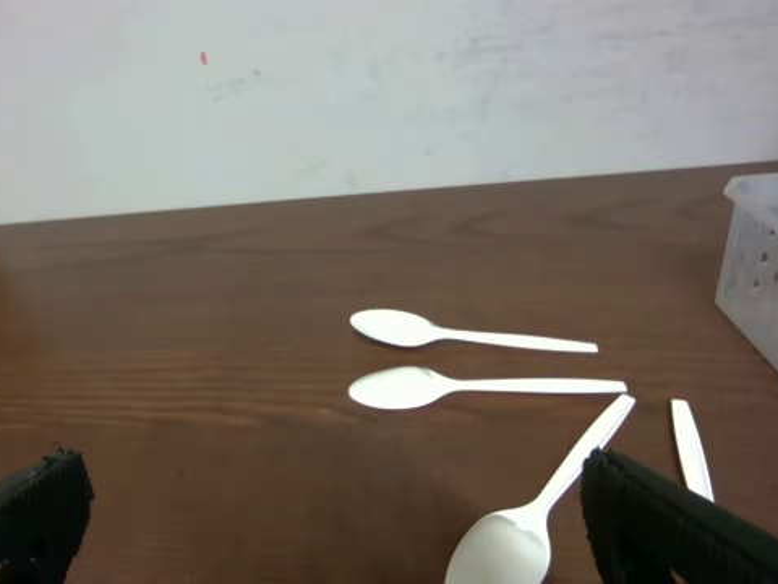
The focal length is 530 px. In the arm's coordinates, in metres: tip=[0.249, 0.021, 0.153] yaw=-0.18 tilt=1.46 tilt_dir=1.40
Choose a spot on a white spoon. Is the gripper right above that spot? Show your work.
White spoon: pixel (504, 553)
Going straight down, the gripper lands: below the image
Gap right in the image ≈ 0.064 m
Gap up in the image ≈ 0.077 m
Image right, in the arm's axes = (cos(yaw), sin(yaw)) = (cos(-0.18), sin(-0.18)) = (0.984, -0.179)
Image up, in the arm's axes = (-sin(yaw), cos(yaw)) = (0.179, 0.984)
Move = gap right × image right + gap up × image up = 0.064 × (0.984, -0.179) + 0.077 × (0.179, 0.984) = (0.077, 0.064) m
New position = tip + move = (0.249, 0.021) + (0.077, 0.064) = (0.326, 0.085) m
Distance to move = √(0.077² + 0.064²) = 0.100 m
Lined up (within 0.02 m)? 0.100 ≥ 0.02, so no
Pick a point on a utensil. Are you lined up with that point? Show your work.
Utensil: pixel (688, 437)
Going straight down, the gripper lands: below the image
Gap right in the image ≈ 0.179 m
Gap up in the image ≈ 0.134 m
Image right, in the arm's axes = (cos(yaw), sin(yaw)) = (cos(-0.18), sin(-0.18)) = (0.984, -0.179)
Image up, in the arm's axes = (-sin(yaw), cos(yaw)) = (0.179, 0.984)
Move = gap right × image right + gap up × image up = 0.179 × (0.984, -0.179) + 0.134 × (0.179, 0.984) = (0.200, 0.100) m
New position = tip + move = (0.249, 0.021) + (0.200, 0.100) = (0.449, 0.121) m
Distance to move = √(0.200² + 0.100²) = 0.224 m
Lined up (within 0.02 m)? 0.224 ≥ 0.02, so no
